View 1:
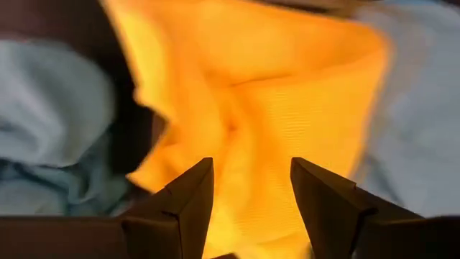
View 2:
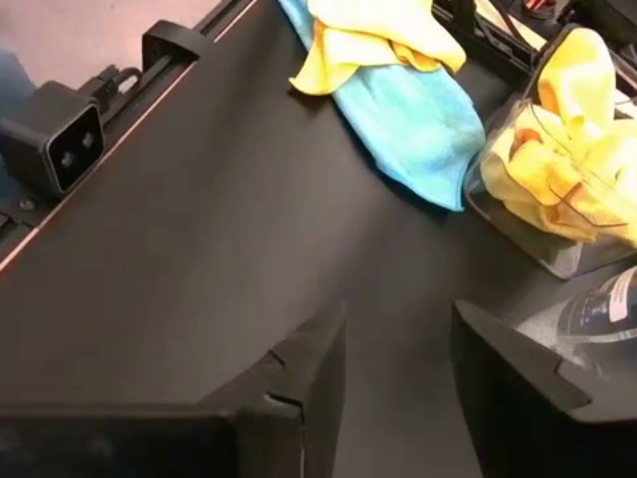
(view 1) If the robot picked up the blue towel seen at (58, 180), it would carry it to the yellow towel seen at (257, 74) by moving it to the right in the frame.
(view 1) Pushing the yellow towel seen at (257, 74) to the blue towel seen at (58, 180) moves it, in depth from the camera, farther
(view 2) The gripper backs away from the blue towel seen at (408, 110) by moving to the left.
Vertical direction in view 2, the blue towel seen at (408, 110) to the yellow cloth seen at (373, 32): up.
